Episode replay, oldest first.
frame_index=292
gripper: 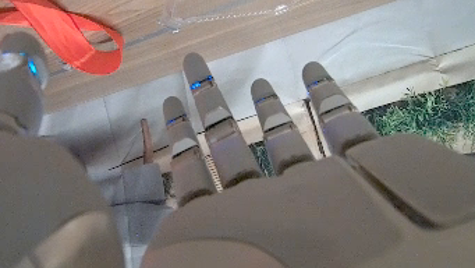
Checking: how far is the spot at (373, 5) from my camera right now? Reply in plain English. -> Depth: 0.580 m.
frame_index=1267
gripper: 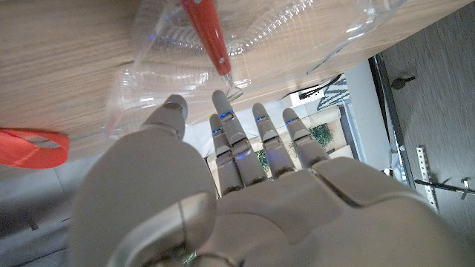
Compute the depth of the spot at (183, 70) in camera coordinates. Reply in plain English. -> That's 0.184 m.
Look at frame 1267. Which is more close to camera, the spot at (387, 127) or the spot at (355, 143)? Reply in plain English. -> The spot at (355, 143), I think.
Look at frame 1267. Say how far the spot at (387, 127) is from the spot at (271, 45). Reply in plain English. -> Roughly 1.918 m in a straight line.
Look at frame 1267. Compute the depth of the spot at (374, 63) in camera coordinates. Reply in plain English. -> I'd say 1.489 m.
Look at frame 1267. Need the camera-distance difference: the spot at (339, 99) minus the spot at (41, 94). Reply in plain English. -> Roughly 0.615 m farther from the camera.
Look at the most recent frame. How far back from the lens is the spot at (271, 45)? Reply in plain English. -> 0.199 m or so.
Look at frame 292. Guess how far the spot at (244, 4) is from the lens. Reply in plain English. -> It's roughly 0.297 m from the lens.
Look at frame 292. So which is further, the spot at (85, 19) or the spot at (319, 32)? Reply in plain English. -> The spot at (319, 32), it's more distant.
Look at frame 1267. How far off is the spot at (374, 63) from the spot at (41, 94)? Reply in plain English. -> 2.045 m or so.
